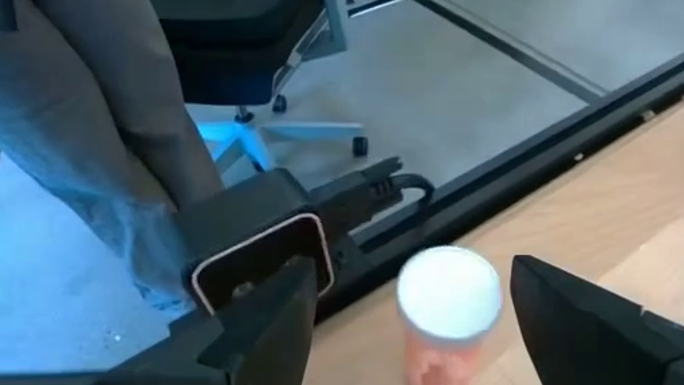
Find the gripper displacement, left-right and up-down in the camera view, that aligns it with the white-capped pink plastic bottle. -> Pointing the fingers straight at the white-capped pink plastic bottle calls for a shift of 0.6 cm to the right and 0.9 cm down.
